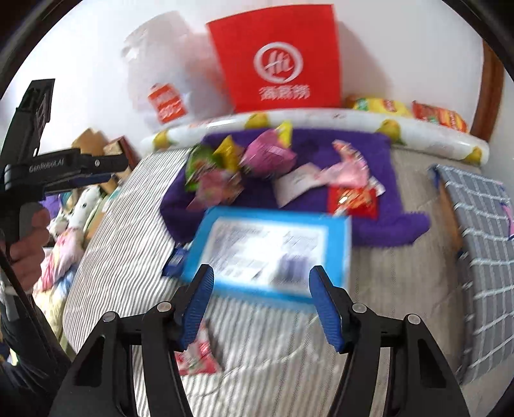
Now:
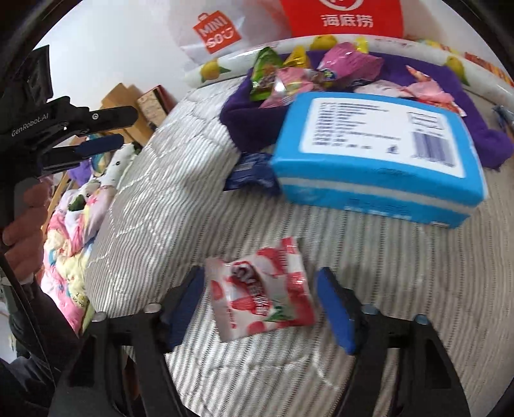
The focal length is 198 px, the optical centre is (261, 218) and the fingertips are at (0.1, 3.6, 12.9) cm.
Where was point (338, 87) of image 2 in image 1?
[257, 179]
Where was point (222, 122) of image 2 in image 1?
[161, 215]
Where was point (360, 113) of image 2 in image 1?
[244, 239]
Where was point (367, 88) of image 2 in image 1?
[282, 181]
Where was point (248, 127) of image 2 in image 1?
[178, 227]
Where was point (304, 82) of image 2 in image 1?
[220, 188]
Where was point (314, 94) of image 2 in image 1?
[218, 212]
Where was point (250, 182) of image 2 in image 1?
[176, 276]
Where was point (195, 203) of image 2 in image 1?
[143, 284]
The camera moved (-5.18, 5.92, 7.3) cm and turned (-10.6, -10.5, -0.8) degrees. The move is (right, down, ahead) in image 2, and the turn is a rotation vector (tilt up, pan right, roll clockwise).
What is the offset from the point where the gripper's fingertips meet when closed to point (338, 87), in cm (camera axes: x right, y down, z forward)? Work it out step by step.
In image 1: (257, 179)
Lens distortion: too large to triangulate
Estimated depth ≈ 20.0 cm
Right of the camera ≈ 10.0 cm
Down from the camera ≈ -16.9 cm
From the fingertips = (right, down, depth) - fingertips = (10.0, -16.9, 20.0) - (0.1, 3.6, 12.9) = (9.9, -20.5, 7.1) cm
If I closed now, would that point be between the fingertips? no
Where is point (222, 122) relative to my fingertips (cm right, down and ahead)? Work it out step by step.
In image 1: (161, 215)
Lens distortion: too large to triangulate
Estimated depth ≈ 20.8 cm
Right of the camera ≈ -4.5 cm
Down from the camera ≈ -11.1 cm
From the fingertips = (right, down, depth) - fingertips = (-4.5, -11.1, 20.8) - (0.1, 3.6, 12.9) = (-4.6, -14.7, 7.9) cm
If I closed now, would that point be between the fingertips? no
